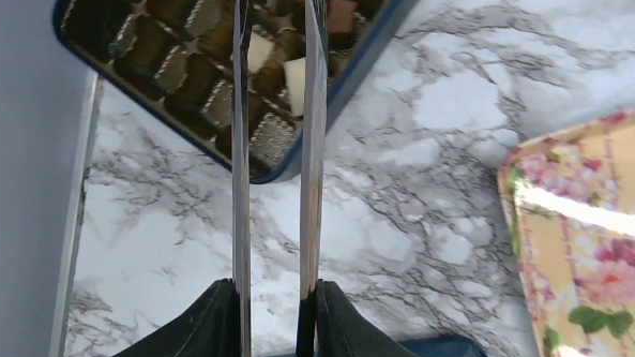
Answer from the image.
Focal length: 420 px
**Question:** How far do I shift left or right to line up with the dark blue box at column 373, row 39? Give it in centimeters. Tell me briefly.
**Answer:** 5.0cm right, roughly.

**Question:** Quick check: fingertips to the dark blue box at column 373, row 39, along the approach axis, how far? Give it in centimeters. Tell me briefly.
**Answer:** 15.2cm or so.

